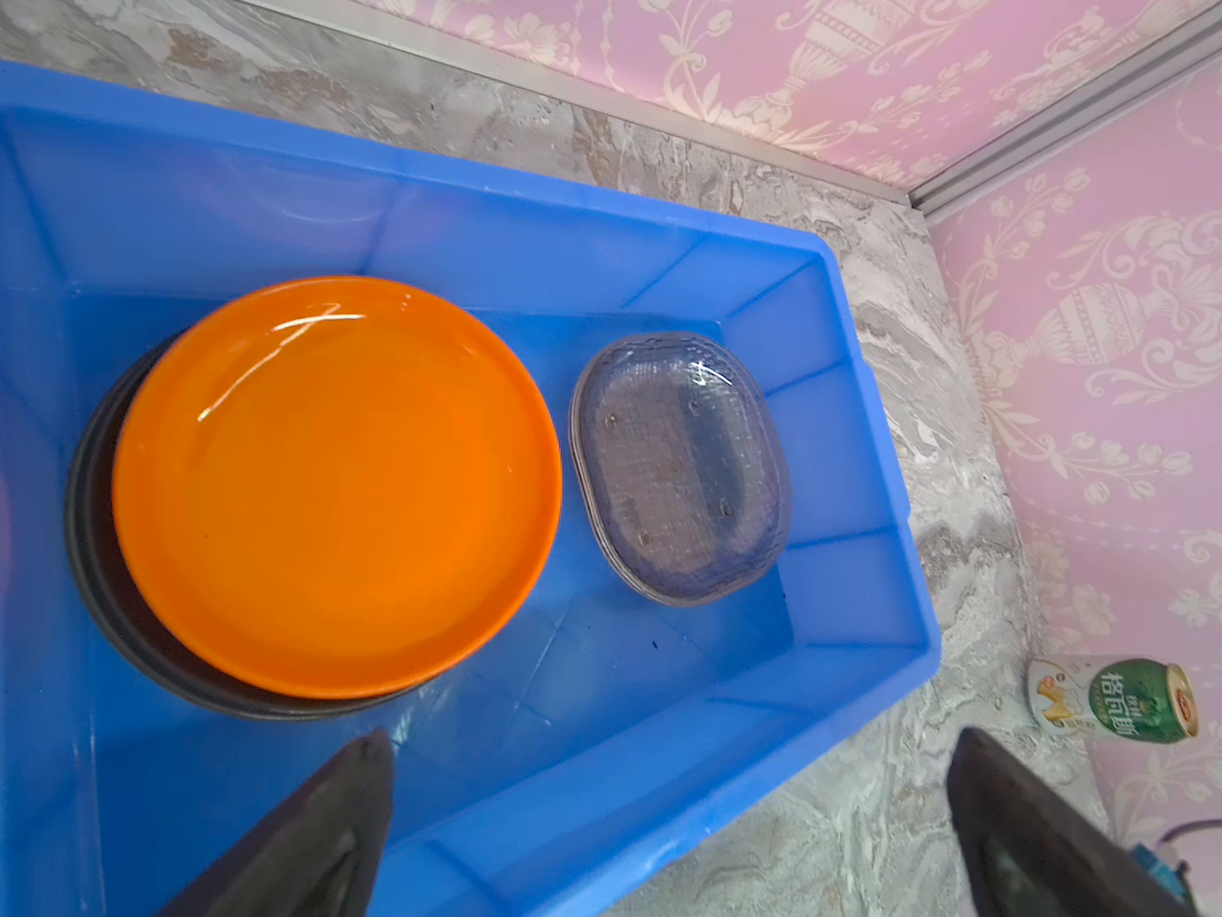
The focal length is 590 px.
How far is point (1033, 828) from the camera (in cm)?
7.3
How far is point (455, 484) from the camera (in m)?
0.253
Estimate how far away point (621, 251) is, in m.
0.293
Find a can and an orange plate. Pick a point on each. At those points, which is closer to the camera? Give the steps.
Can: pixel (1102, 695), depth ≈ 50.9 cm
Orange plate: pixel (339, 453), depth ≈ 23.1 cm
Comparison: 23.1 < 50.9
Closer to the camera: orange plate
